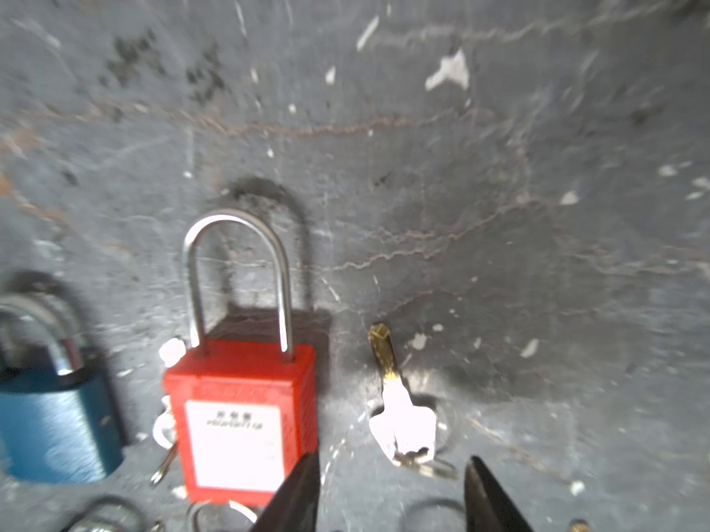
which is farther from the gripper fingertips, the blue padlock at (46, 409) or the red padlock at (241, 388)? -> the blue padlock
In camera-relative terms, what left/right, up/down and forward/back movement carries the red padlock at (241, 388) to the position of the key at (403, 428)? -> right: 4.6cm / down: 2.1cm / forward: 2.6cm
